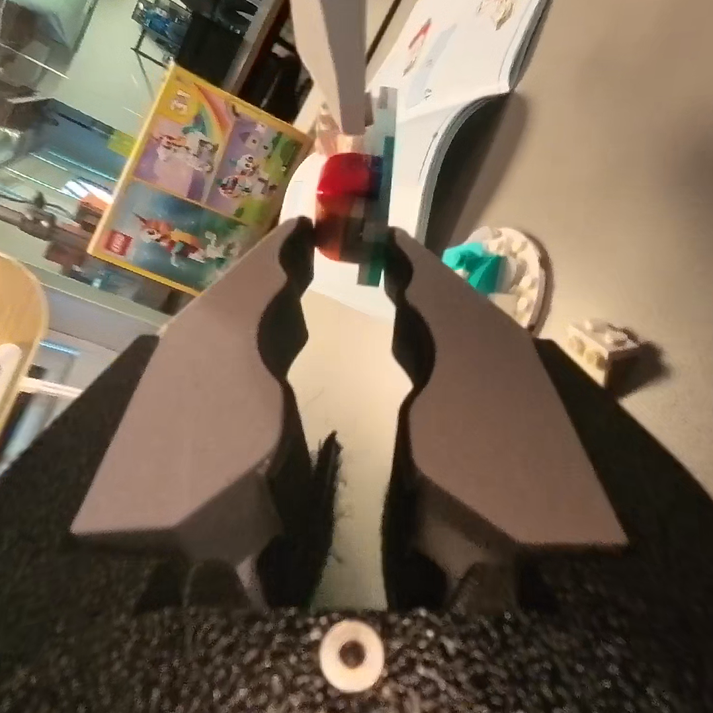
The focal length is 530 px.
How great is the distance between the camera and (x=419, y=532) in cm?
7.8

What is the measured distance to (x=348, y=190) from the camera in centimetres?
12.9

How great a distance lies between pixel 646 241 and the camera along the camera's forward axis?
14.9 centimetres

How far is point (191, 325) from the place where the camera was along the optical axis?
0.316ft

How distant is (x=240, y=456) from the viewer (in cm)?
7.5

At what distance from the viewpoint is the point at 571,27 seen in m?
0.207

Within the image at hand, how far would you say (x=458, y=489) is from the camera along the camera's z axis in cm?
7.2

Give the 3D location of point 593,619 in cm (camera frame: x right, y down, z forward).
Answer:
(2.5, 2.7, 6.1)

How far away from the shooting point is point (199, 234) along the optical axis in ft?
1.643

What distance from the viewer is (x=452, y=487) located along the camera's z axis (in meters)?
0.072
